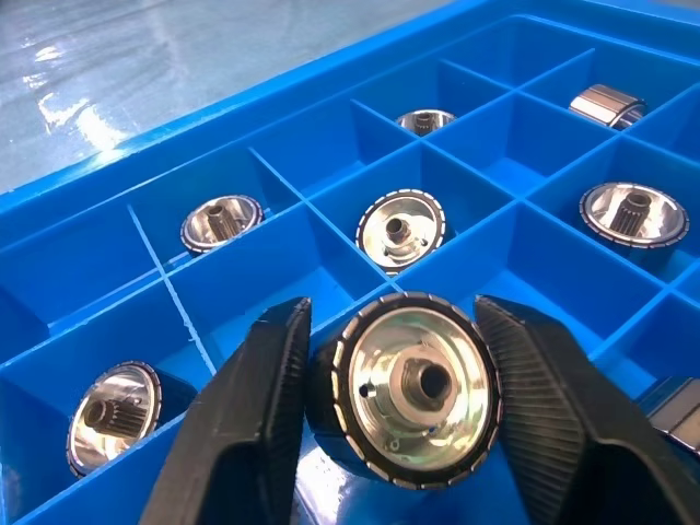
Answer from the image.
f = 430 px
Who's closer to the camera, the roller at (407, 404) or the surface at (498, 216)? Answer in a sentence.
The nearer to the camera, of the roller at (407, 404) and the surface at (498, 216), is the roller at (407, 404).
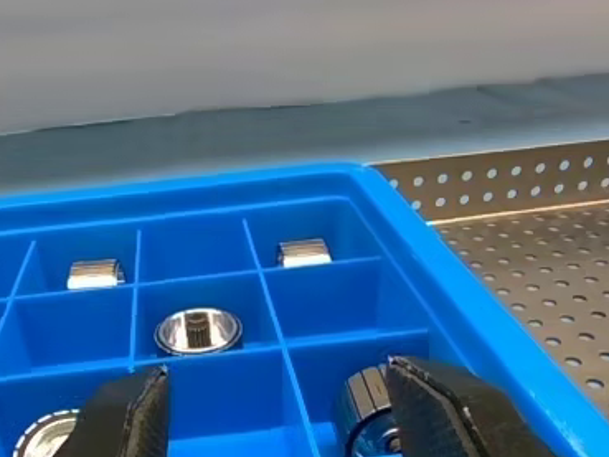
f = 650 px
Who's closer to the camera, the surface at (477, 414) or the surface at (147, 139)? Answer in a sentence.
The nearer to the camera, of the surface at (477, 414) and the surface at (147, 139), is the surface at (477, 414).
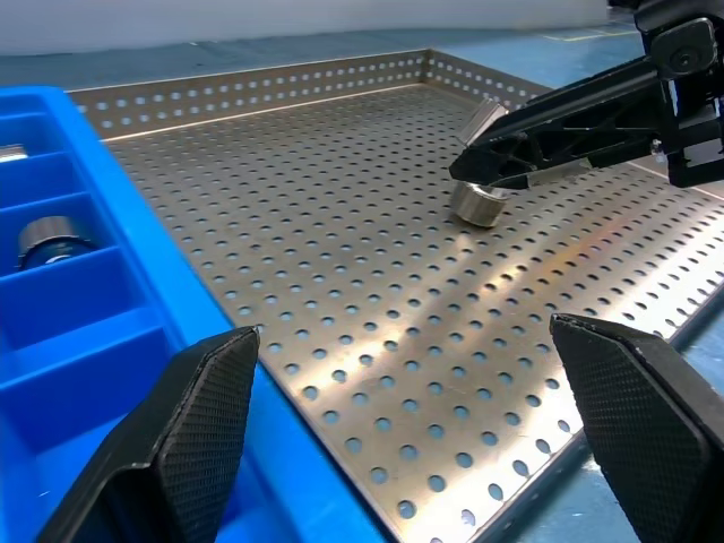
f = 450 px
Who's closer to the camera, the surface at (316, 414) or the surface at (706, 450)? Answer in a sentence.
The nearer to the camera, of the surface at (316, 414) and the surface at (706, 450), is the surface at (706, 450).
